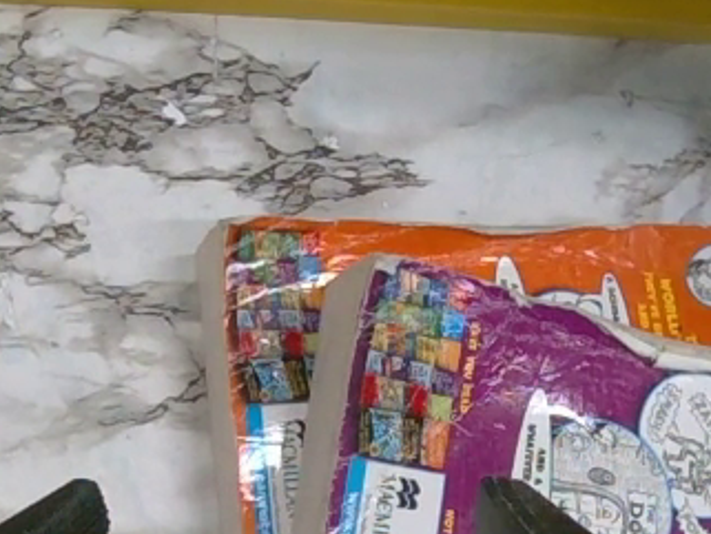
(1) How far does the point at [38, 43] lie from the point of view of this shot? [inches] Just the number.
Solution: 12.8
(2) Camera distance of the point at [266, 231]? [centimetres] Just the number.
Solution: 28.9
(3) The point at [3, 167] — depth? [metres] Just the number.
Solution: 0.305
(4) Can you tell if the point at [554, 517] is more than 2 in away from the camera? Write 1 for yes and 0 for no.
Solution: 1
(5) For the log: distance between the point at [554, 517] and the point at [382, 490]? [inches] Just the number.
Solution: 5.3
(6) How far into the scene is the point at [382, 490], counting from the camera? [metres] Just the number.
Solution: 0.251
